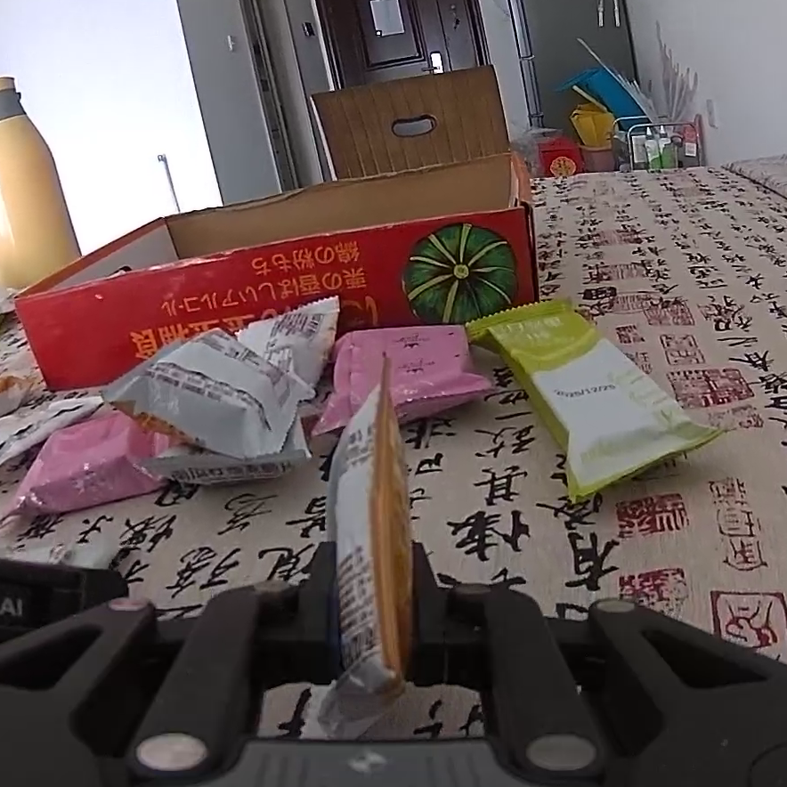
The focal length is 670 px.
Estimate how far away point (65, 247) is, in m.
0.850
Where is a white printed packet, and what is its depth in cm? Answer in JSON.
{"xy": [206, 392], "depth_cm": 24.2}
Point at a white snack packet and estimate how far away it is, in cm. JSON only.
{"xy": [19, 433], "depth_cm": 31.8}
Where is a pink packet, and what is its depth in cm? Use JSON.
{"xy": [434, 376], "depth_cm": 27.8}
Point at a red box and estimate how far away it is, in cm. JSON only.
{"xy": [385, 239], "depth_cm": 32.7}
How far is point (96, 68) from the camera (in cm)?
270.9
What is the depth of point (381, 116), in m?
1.301
